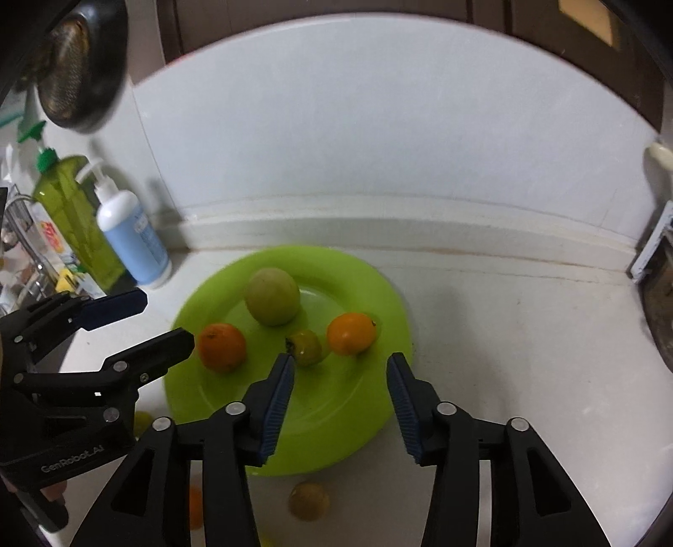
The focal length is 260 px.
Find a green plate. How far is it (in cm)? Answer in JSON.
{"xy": [340, 401], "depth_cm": 17.8}
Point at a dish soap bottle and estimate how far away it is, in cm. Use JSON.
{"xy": [122, 219], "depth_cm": 20.4}
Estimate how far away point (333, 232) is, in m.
0.28
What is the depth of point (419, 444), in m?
0.07
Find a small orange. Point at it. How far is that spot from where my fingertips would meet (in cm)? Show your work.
Where the fingertips would meet: at (342, 360), depth: about 12.9 cm
Small orange: at (351, 333), depth: about 18.9 cm
Forward = object depth - fingertip depth = 18.9 - 12.9 = 6.0 cm
Right of the fingertips: about 0.8 cm
Down from the fingertips: about -0.4 cm
Distance = sqrt(forward^2 + right^2 + down^2) = sqrt(6.0^2 + 0.8^2 + (-0.4)^2) = 6.1 cm
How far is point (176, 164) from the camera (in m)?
0.24
